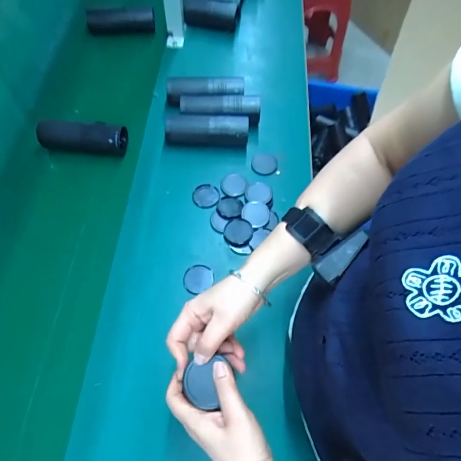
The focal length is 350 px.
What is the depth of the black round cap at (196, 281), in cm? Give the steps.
Opposite edges: (182, 280), (214, 280)
Actual size ≈ 5.2 cm
Apparent size = 214 - 182 = 32 px
Depth = focal length * actual size / apparent size = 350 * 5.2 / 32 = 56.9 cm
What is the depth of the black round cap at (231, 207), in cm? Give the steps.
Opposite edges: (216, 206), (243, 206)
Actual size ≈ 4.9 cm
Apparent size = 243 - 216 = 27 px
Depth = focal length * actual size / apparent size = 350 * 4.9 / 27 = 63.5 cm
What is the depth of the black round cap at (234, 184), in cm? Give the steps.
Opposite edges: (220, 185), (246, 185)
Actual size ≈ 4.9 cm
Apparent size = 246 - 220 = 26 px
Depth = focal length * actual size / apparent size = 350 * 4.9 / 26 = 66.0 cm
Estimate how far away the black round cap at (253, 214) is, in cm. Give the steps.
Opposite edges: (241, 214), (269, 214)
Actual size ≈ 5.1 cm
Apparent size = 269 - 241 = 28 px
Depth = focal length * actual size / apparent size = 350 * 5.1 / 28 = 63.7 cm
